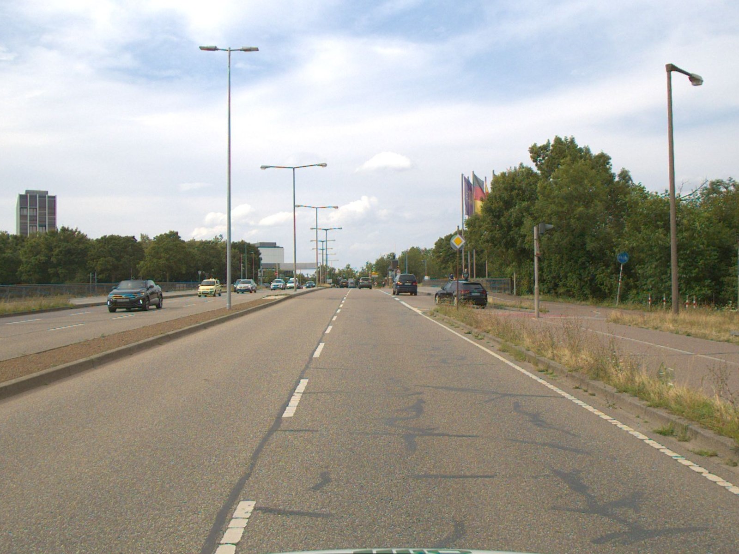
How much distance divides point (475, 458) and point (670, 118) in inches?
797

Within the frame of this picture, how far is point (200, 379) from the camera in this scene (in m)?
11.1

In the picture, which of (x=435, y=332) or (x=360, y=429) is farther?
(x=435, y=332)

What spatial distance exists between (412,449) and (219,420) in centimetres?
236

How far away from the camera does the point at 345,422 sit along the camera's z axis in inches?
316

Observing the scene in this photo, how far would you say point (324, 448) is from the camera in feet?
22.5

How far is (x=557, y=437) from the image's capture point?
7.36m

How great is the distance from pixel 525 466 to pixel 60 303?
134ft

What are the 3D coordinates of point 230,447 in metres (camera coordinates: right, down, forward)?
(-1.27, 1.48, 6.82)

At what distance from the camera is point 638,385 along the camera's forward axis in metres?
9.43

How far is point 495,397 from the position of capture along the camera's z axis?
9708mm

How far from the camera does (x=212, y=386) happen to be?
1052 centimetres

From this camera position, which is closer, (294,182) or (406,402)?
(406,402)

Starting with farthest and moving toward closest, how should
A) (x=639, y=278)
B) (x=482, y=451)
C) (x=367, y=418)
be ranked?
(x=639, y=278)
(x=367, y=418)
(x=482, y=451)

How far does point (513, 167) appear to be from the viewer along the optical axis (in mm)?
53054

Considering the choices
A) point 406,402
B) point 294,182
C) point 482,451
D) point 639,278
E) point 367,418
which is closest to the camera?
point 482,451

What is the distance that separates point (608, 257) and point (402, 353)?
3032cm

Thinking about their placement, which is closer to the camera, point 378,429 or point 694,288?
point 378,429

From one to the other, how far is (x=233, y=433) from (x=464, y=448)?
2281 mm

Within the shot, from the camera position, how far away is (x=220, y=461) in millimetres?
6286

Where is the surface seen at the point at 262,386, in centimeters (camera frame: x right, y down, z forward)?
(-150, 145, 1040)

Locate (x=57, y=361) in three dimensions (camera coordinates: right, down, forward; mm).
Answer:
(-4922, 1275, 11815)

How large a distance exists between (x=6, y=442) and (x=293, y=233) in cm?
5660
